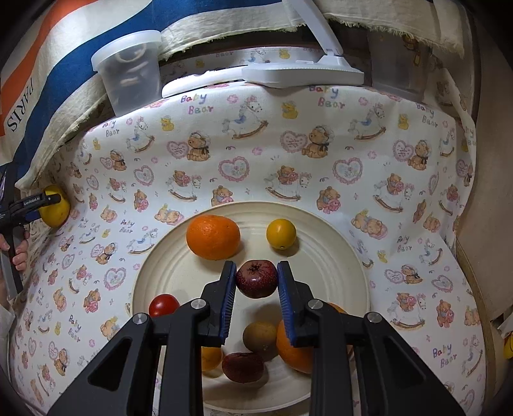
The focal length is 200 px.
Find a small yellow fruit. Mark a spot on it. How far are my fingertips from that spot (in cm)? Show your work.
Where the fingertips would meet: pixel (258, 269), depth ≈ 12.9 cm
Small yellow fruit: pixel (280, 233), depth ≈ 17.7 cm
Ahead = object depth - fingertip depth = 17.7 - 12.9 = 4.8 cm
Right of the fingertips ≈ 2.1 cm
Down from the fingertips ≈ -2.1 cm
Straight-line distance = √(ahead² + right² + down²) = √(4.8² + 2.1² + (-2.1)²) = 5.6 cm
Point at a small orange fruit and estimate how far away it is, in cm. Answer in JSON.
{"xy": [212, 237], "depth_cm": 16.4}
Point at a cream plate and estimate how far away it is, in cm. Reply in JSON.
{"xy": [323, 260], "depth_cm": 16.8}
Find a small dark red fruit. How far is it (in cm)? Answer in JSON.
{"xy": [257, 276], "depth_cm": 11.0}
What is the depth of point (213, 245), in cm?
16.5
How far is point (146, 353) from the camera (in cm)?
5.2
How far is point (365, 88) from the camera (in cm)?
15.4
